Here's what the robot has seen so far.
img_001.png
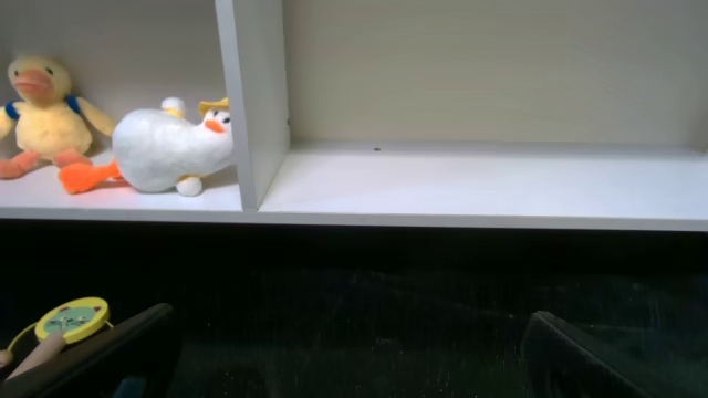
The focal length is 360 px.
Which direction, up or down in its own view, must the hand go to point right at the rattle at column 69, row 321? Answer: Direction: down.
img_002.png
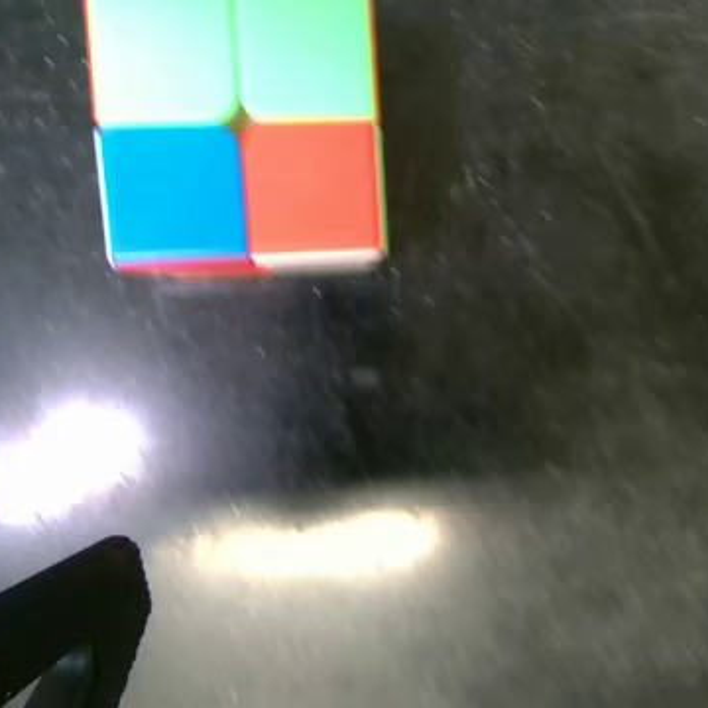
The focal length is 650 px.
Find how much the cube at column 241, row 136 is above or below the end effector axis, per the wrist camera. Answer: Offset is 5.4cm up.
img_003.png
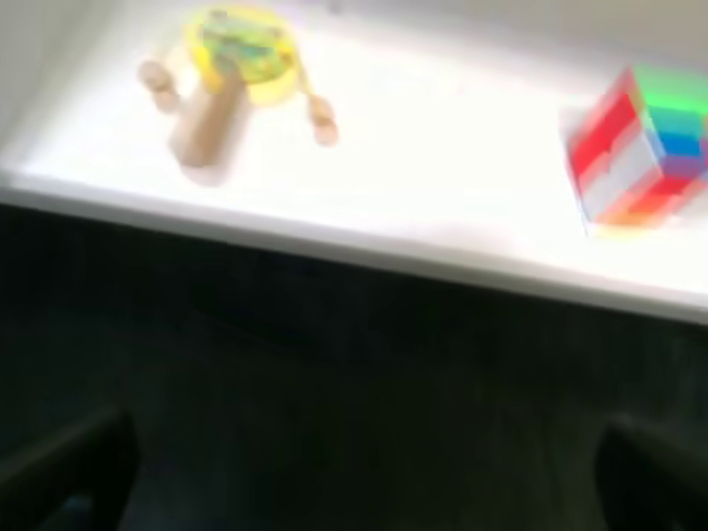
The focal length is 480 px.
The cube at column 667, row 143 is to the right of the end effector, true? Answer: yes
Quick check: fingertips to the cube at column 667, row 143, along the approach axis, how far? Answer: 12.6cm in the pointing direction.
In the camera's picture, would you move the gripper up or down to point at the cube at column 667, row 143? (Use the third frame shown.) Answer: It has to go up to point at the cube at column 667, row 143.
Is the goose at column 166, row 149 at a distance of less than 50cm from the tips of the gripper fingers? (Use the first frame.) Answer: yes
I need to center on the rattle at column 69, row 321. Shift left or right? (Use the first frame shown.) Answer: I'm going with left.
